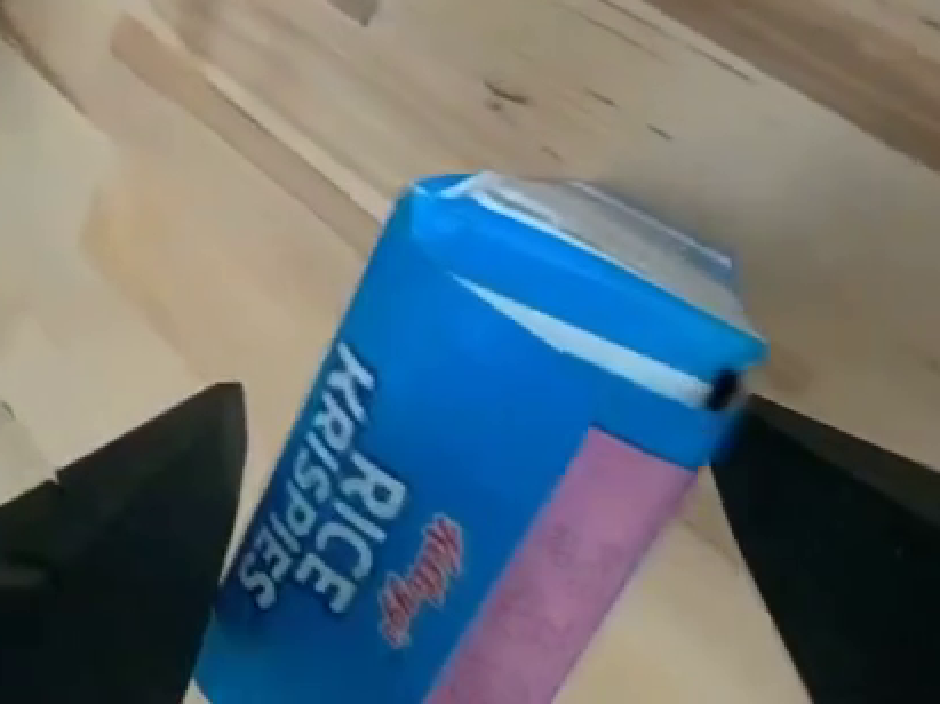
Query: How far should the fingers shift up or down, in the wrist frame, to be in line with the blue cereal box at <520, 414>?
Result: up by 0.017 metres
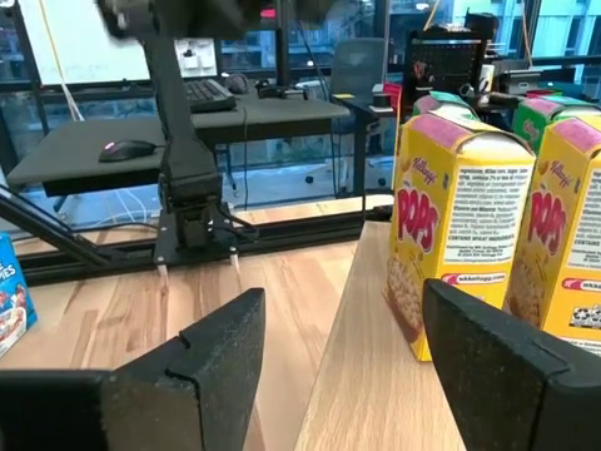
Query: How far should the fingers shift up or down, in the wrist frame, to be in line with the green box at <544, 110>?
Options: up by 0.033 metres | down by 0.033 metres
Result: up by 0.033 metres
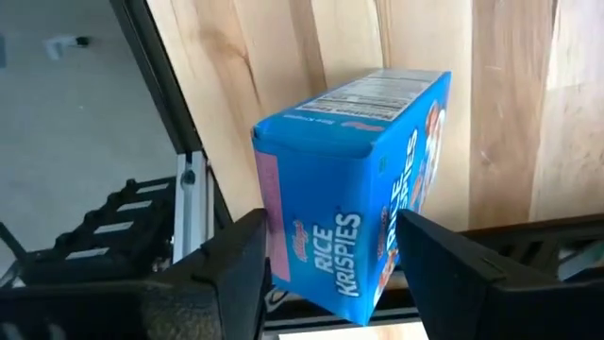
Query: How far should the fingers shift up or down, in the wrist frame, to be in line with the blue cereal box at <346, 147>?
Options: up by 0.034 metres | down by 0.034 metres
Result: up by 0.034 metres
